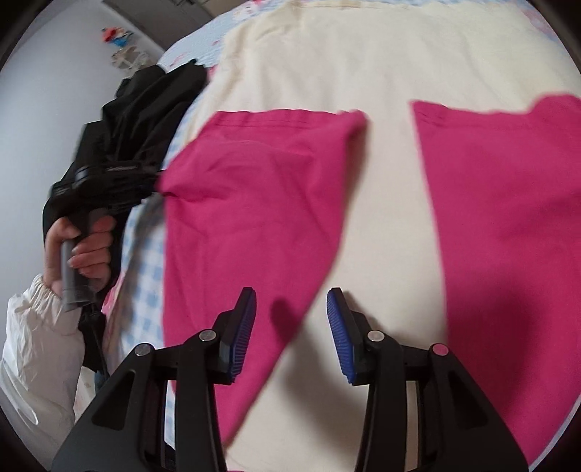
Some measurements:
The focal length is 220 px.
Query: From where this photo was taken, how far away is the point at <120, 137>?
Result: 0.299m
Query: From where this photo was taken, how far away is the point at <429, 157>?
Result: 0.123m
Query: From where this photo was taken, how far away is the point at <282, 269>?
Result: 0.145m
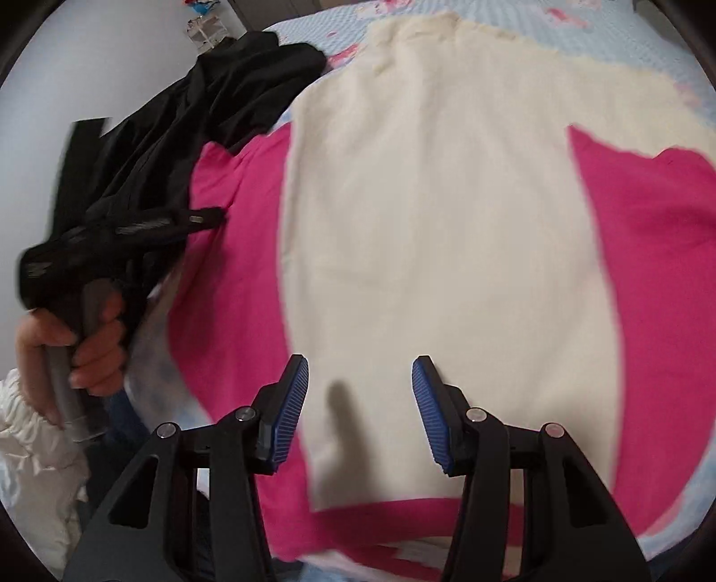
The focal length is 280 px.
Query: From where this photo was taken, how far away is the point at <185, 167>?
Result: 0.280m
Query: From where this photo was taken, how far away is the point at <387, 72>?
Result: 0.265m
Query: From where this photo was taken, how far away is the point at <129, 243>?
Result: 0.133m
